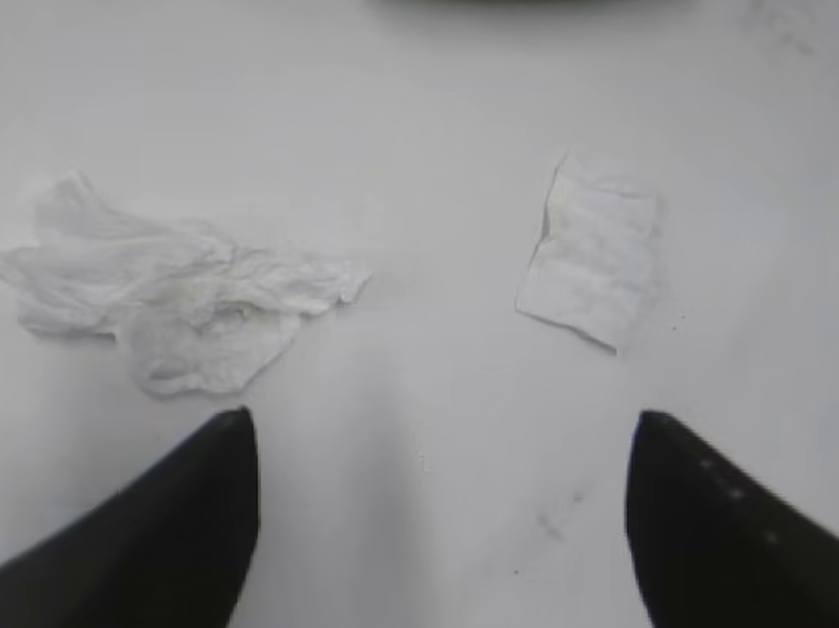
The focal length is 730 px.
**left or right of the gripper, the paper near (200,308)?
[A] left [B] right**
[A]

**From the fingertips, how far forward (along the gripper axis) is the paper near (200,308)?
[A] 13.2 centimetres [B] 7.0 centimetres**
[A]

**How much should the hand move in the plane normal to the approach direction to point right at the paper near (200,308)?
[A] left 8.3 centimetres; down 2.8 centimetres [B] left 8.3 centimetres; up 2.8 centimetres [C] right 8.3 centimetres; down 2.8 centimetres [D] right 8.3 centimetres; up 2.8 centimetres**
[A]

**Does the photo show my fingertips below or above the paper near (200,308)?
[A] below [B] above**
[A]

